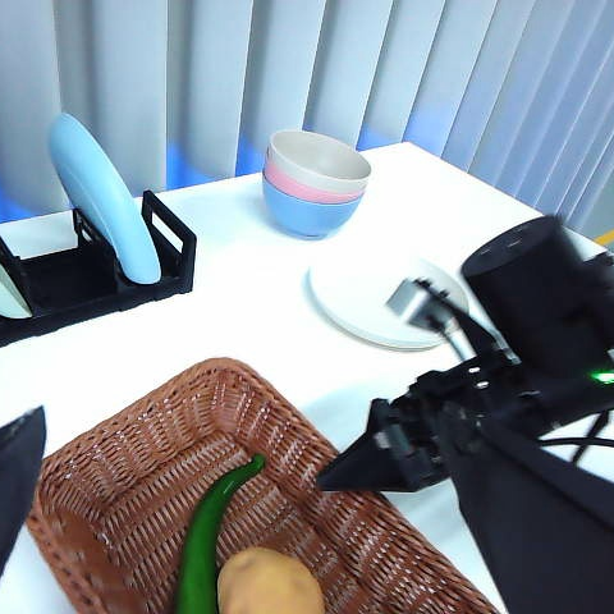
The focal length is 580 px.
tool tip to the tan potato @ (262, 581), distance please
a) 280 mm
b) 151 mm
a) 280 mm
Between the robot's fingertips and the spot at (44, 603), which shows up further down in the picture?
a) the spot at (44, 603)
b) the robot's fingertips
a) the spot at (44, 603)
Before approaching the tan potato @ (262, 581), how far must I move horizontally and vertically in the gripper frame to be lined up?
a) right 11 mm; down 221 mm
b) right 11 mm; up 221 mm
a) right 11 mm; down 221 mm
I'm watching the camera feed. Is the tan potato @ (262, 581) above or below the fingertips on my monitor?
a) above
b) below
b) below
